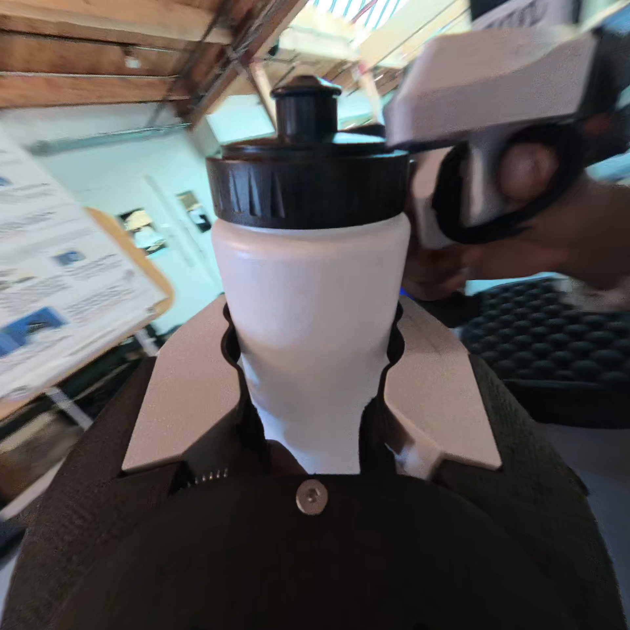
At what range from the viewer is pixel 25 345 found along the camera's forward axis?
373 mm

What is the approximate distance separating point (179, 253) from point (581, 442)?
17.836 feet

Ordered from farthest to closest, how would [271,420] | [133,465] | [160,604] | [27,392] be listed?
[27,392] → [271,420] → [133,465] → [160,604]

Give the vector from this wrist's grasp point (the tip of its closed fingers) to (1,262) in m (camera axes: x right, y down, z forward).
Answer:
(-0.456, -0.067, 0.241)

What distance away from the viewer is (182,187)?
194.70 inches

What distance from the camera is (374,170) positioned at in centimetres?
6.3

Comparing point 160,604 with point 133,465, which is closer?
point 160,604

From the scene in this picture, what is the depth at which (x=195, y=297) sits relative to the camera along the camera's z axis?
4.924 meters

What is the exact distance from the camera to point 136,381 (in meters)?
0.078

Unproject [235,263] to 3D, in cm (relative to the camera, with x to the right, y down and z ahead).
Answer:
(-2.3, -1.5, 7.6)

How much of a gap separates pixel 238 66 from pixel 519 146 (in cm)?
557.9

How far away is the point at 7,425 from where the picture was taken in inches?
47.10

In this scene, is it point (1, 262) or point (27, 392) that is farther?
point (1, 262)

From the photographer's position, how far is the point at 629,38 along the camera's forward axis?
2.73 inches

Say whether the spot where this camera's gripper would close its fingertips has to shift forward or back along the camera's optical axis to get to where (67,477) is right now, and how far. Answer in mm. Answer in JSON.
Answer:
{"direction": "back", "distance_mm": 87}

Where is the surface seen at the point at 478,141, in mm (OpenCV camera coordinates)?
(42, -45, 68)

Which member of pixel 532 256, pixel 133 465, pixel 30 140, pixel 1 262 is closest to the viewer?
pixel 133 465

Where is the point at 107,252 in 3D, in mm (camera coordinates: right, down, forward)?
(-375, -112, 477)

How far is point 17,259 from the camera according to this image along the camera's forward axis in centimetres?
39.7

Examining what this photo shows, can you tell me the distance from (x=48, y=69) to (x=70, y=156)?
952 millimetres

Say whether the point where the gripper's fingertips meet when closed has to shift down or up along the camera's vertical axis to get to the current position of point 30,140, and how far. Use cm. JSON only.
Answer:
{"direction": "up", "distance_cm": 222.3}

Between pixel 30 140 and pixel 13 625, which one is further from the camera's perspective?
pixel 30 140

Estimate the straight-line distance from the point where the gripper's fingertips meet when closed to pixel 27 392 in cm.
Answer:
45.3

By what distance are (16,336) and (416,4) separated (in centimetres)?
718.4

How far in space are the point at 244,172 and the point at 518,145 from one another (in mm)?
76

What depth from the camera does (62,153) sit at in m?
3.680

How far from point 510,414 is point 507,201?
6.6 centimetres
